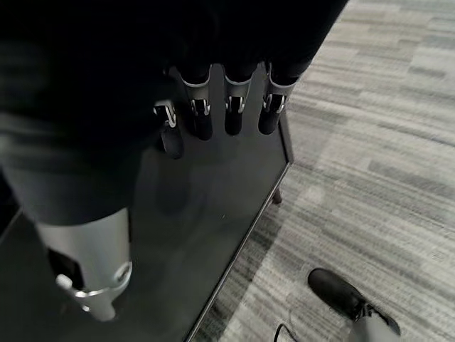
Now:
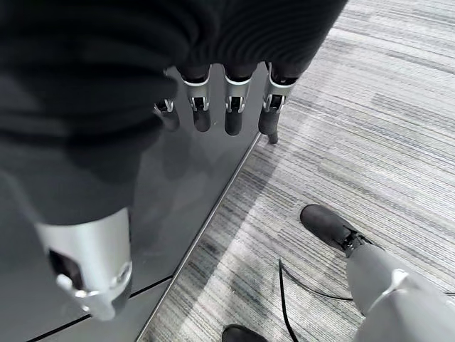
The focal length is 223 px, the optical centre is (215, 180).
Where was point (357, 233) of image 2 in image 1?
[365, 302]
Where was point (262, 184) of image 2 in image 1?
[268, 244]
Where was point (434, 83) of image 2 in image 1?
[427, 152]
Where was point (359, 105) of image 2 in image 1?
[357, 170]
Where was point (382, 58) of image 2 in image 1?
[375, 129]
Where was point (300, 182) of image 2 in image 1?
[305, 244]
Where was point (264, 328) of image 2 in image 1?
out of view
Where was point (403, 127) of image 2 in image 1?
[401, 193]
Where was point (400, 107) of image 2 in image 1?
[396, 174]
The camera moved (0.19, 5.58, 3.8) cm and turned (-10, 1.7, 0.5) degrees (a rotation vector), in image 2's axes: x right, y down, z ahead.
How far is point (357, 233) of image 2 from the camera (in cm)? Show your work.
Match in image 1: (365, 302)
Lens distortion: small
Corrected for the turn = (365, 302) rotated by (10, -1.7, -0.5) degrees = (346, 253)
Parallax in y = 253 - 233 = 20 px
Pixels from centre = 253 - 180 = 73 px
Depth = (focal length * move down - pixels from centre * move ahead) / parallax = (223 * 5.58 - 73 * 3.8) / 20 = (1244.34 - 277.4) / 20 = 966.94 / 20 = 48.3 cm
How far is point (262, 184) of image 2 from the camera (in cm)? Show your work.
Match in image 1: (268, 244)
Lens distortion: small
Corrected for the turn = (268, 244) rotated by (10, -1.7, -0.5) degrees = (260, 203)
Parallax in y = 203 - 184 = 19 px
Pixels from centre = 203 - 180 = 23 px
Depth = (focal length * move down - pixels from centre * move ahead) / parallax = (223 * 5.58 - 23 * 3.8) / 19 = (1244.34 - 87.4) / 19 = 1156.94 / 19 = 60.9 cm
